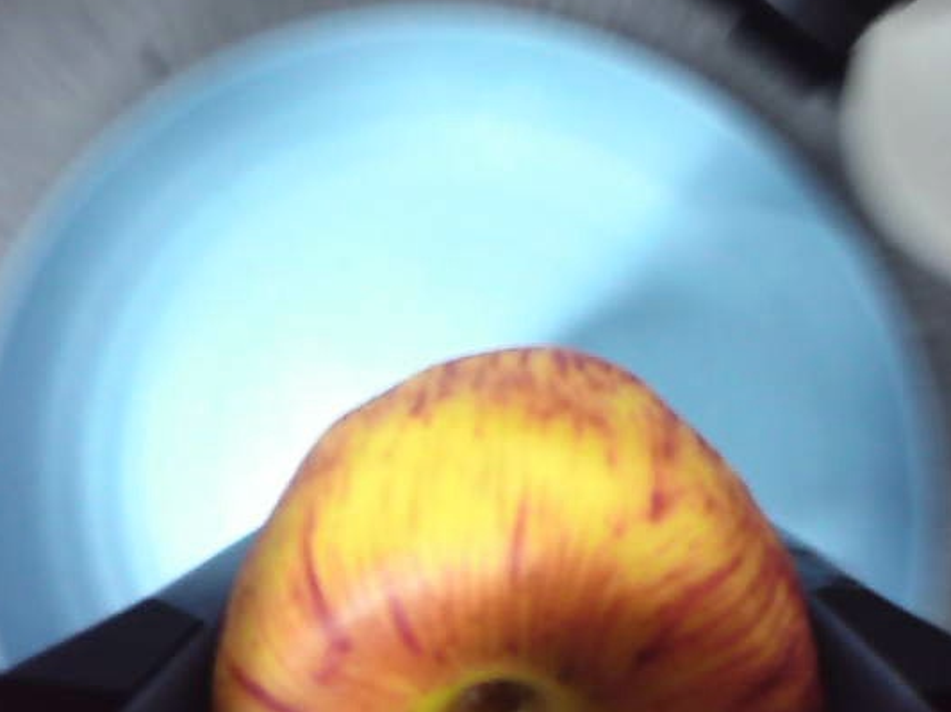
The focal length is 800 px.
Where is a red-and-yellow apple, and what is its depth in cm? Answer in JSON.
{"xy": [521, 479], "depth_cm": 8.2}
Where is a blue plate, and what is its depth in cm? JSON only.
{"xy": [343, 300], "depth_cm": 18.5}
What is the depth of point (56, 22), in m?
0.195
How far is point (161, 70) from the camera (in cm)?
19.2
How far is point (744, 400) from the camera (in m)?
0.175
